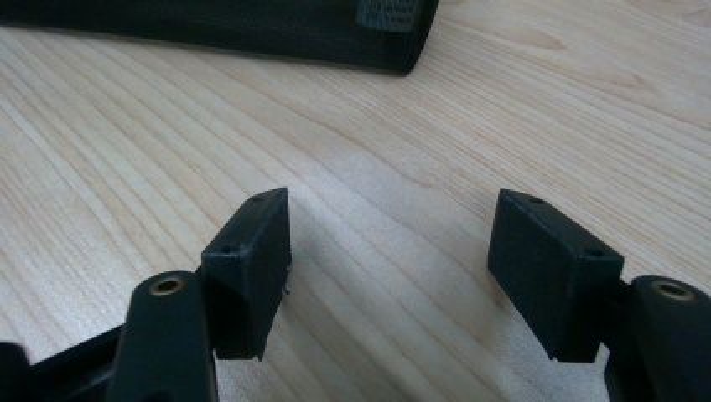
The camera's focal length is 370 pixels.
Question: how far away is the spot at x=217, y=77 from the camera in this shot
[cm]
Answer: Around 14.5 cm.

Question: Straight-line distance, the spot at x=607, y=285 to the pouch near x=254, y=25? [cm]
Answer: approx 13.9 cm

Question: At what distance from the camera does the pouch near x=254, y=25 appear? [cm]
Answer: I'd estimate 13.9 cm.

